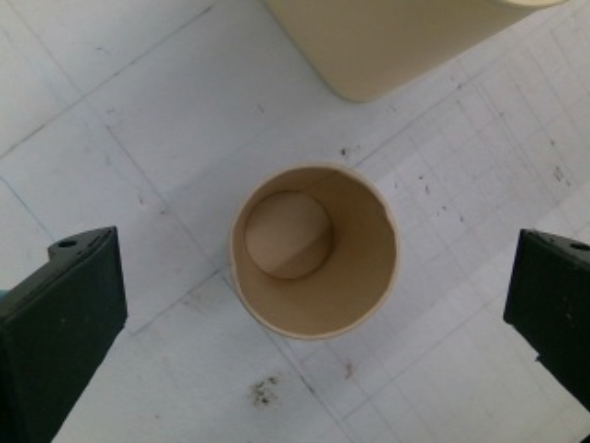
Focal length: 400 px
the point at (474, 179) distance from the small tan paper cup at (314, 251) (inches) ... 4.5
the point at (423, 226) camera depth (inches) ... 10.1
the point at (262, 172) distance from viewpoint (inches) ... 9.4
